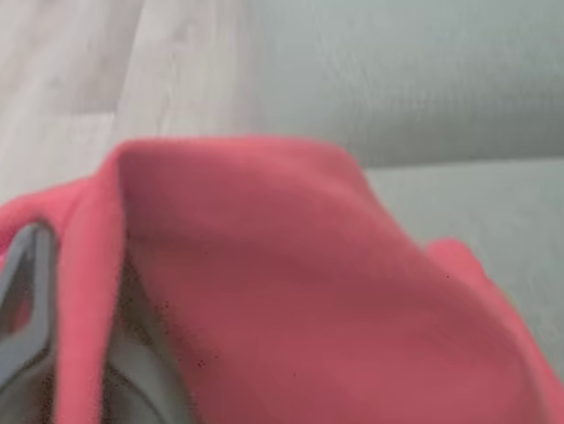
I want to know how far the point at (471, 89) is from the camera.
The point at (471, 89) sits about 22.5 inches away.

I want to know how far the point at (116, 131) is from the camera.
The point at (116, 131) sits about 46.7 inches away.

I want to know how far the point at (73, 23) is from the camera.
The point at (73, 23) sits about 63.4 inches away.

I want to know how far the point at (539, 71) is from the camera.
The point at (539, 71) sits about 22.7 inches away.

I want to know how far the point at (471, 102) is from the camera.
The point at (471, 102) sits about 22.4 inches away.

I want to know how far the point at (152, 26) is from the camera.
The point at (152, 26) sits about 61.9 inches away.

